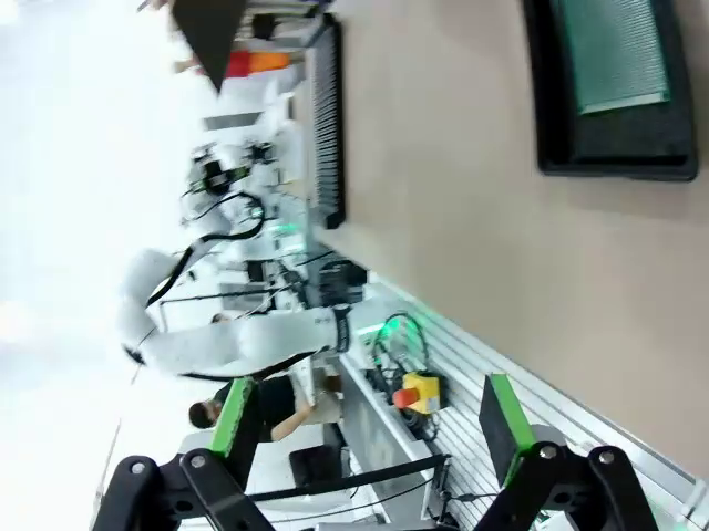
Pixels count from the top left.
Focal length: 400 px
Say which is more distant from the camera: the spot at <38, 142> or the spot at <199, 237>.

The spot at <38, 142> lies farther out.

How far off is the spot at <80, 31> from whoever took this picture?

I'd estimate 3.50 m.

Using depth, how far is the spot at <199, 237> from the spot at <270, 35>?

Around 3.76 m, point to point.

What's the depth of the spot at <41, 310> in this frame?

Looks like 4.28 m.

